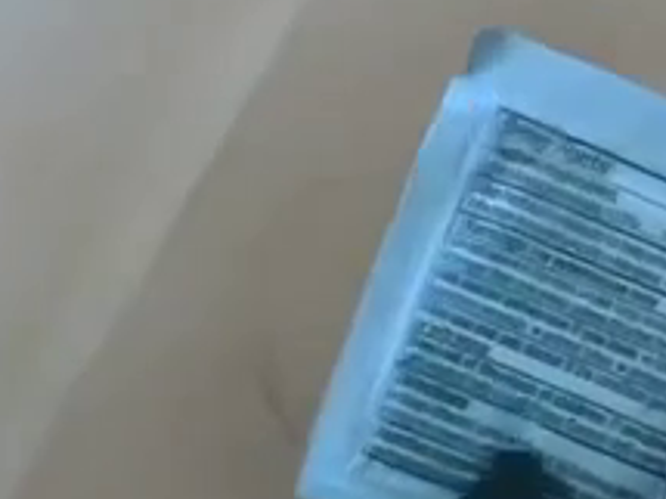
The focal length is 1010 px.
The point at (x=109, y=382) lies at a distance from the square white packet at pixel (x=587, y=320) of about 4.3 centimetres.
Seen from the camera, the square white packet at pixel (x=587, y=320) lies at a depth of 8.6 centimetres.
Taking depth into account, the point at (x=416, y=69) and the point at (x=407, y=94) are 0.2 centimetres apart.
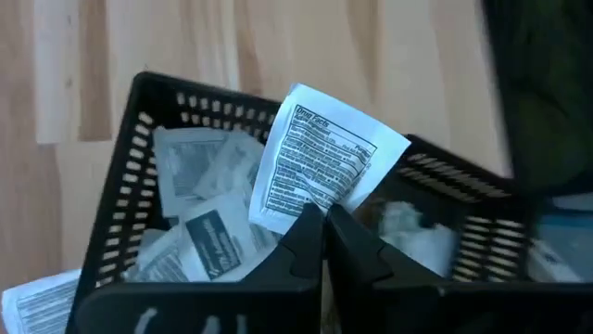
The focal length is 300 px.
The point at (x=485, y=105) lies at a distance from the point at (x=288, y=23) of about 19.3 centimetres.
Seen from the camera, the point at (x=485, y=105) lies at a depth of 27.5 centimetres.
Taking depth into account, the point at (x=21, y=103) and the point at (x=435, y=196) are 30.2 centimetres apart.
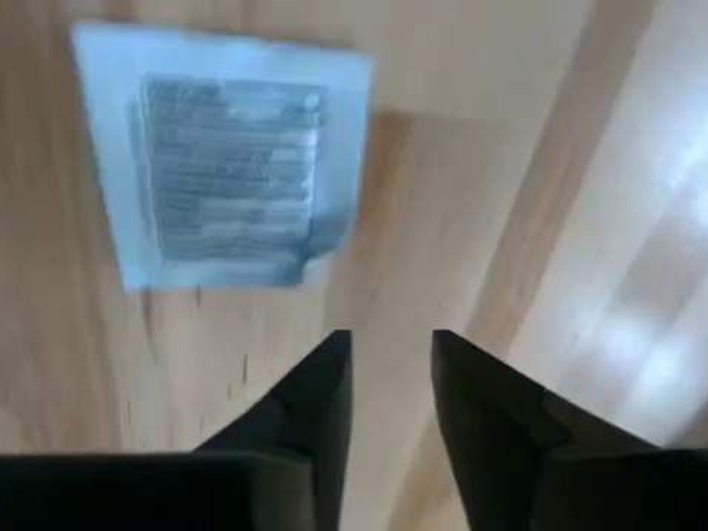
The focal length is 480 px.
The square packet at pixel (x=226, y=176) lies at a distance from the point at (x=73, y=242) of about 4.0 centimetres.
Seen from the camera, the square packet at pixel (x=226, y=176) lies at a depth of 10.6 centimetres.
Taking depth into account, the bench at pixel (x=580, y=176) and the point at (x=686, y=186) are 3.3 centimetres apart.
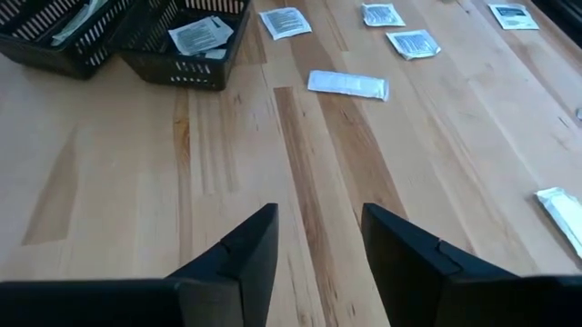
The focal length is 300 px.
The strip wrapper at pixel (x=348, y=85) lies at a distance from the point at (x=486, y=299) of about 29.8 centimetres.
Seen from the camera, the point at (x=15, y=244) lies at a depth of 22.0 centimetres.
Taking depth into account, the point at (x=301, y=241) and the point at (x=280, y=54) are 22.1 centimetres apart.
